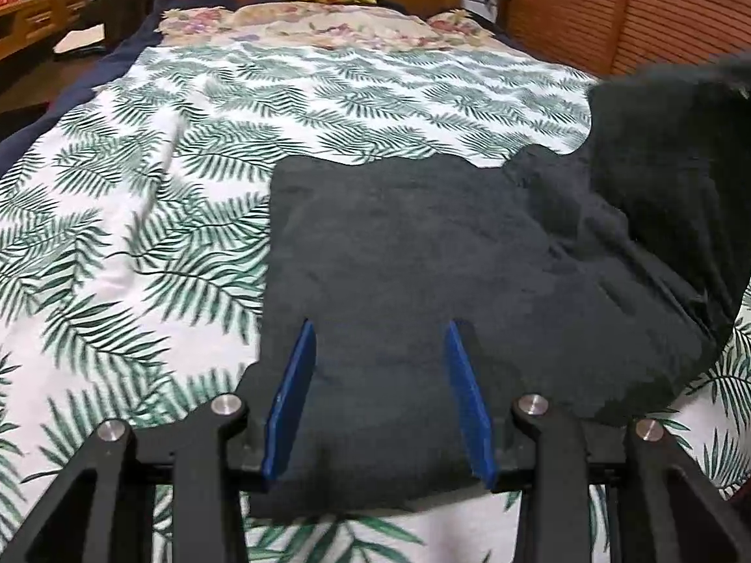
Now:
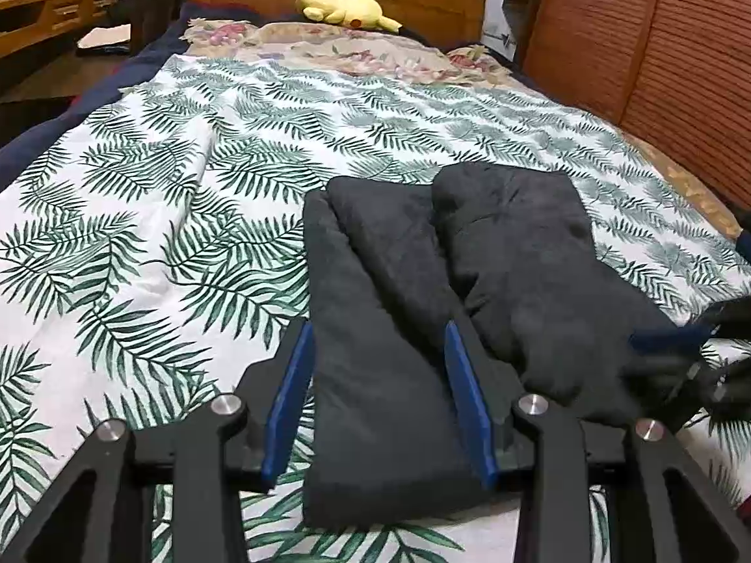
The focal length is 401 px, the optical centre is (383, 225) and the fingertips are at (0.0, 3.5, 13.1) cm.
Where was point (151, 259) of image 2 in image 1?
[115, 251]
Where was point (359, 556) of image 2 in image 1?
[308, 550]
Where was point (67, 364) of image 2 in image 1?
[34, 363]
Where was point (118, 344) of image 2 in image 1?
[81, 339]
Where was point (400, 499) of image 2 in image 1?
[370, 491]
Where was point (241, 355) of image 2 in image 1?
[199, 342]
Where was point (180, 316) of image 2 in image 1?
[141, 306]
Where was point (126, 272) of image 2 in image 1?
[91, 267]
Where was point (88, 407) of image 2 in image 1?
[52, 404]
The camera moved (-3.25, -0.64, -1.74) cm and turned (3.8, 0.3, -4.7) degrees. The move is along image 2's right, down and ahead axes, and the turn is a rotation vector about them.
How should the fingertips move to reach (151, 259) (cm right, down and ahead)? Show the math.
Same point in image 1: (115, 251)
Lens distortion: too large to triangulate
Depth by eye ≈ 29.5 cm
Right of the camera ≈ -19.5 cm
Down from the camera ≈ 2.8 cm
Offset = (right, down, depth) - fingertips = (-19.5, 2.8, 29.5) - (0.0, 3.5, 13.1) = (-19.5, -0.7, 16.4) cm
Between the fingers? no
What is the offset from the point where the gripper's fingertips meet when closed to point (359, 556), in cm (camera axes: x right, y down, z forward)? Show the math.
Same point in image 1: (308, 550)
Lens distortion: too large to triangulate
Depth by eye ≈ 13.2 cm
Right of the camera ≈ -1.1 cm
Down from the camera ≈ 14.6 cm
Offset = (right, down, depth) - fingertips = (-1.1, 14.6, 13.2) - (0.0, 3.5, 13.1) = (-1.1, 11.1, 0.1) cm
Between the fingers? no
